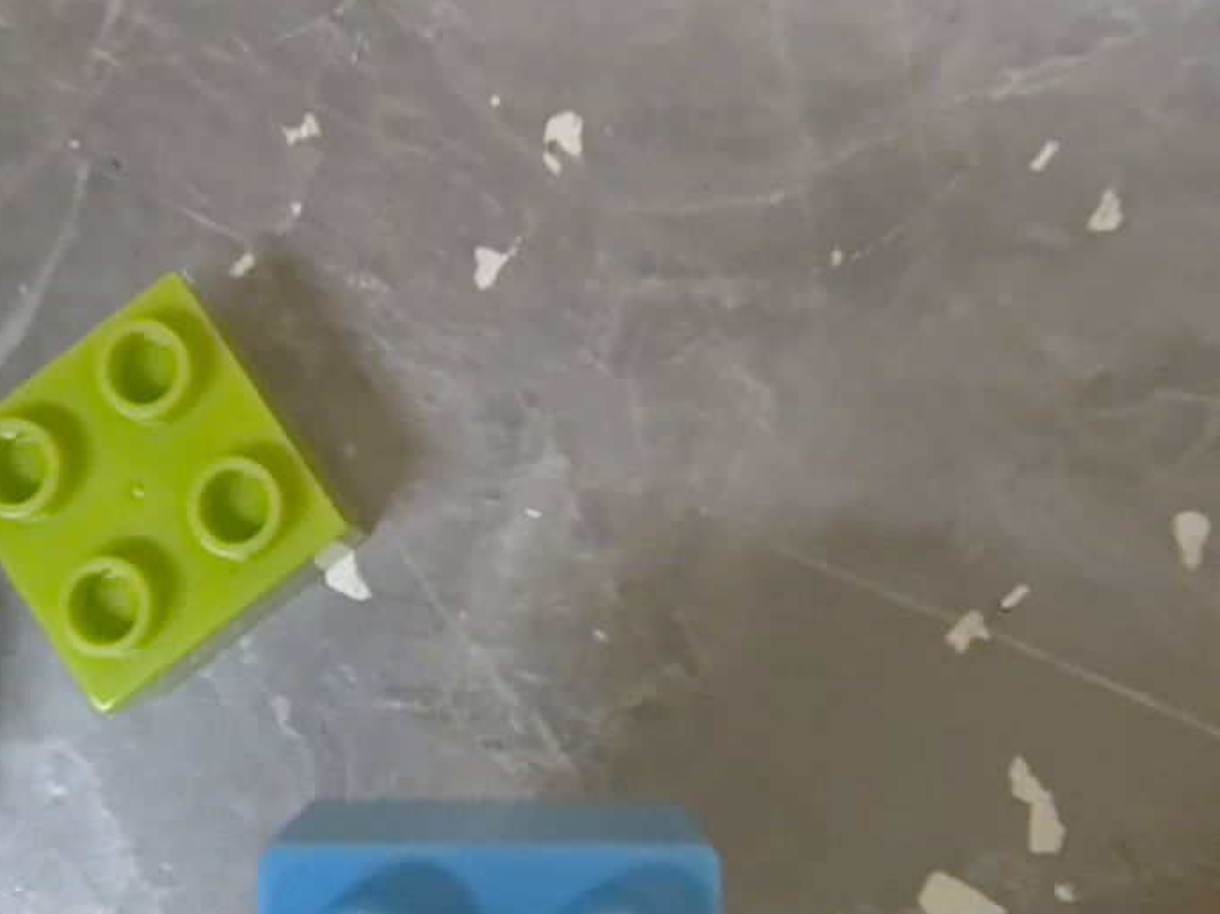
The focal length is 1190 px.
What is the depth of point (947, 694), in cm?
14.3
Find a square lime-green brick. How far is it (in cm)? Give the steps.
Location: (137, 486)
Opposite edges: (49, 363), (234, 628)
Size in the image = sqrt((234 - 49)^2 + (628 - 363)^2) = 323 px
Real size ≈ 3.2 cm
Depth = focal length * real size / size in the image = 1190 * 3.2 / 323 = 11.8 cm
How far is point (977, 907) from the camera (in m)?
0.14
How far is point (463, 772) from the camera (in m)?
0.14
